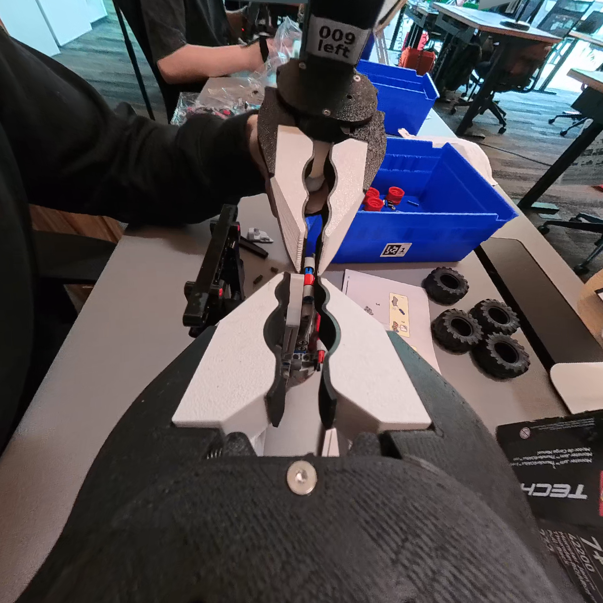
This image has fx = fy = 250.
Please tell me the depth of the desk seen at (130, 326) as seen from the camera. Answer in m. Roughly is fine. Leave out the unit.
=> 0.29
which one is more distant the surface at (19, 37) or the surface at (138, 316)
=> surface at (19, 37)
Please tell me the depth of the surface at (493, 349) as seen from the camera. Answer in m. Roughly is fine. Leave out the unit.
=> 0.31
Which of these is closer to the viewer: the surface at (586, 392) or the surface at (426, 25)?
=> surface at (586, 392)
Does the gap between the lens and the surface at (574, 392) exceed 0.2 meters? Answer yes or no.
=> Yes.
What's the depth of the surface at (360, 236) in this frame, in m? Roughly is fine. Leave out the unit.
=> 0.35
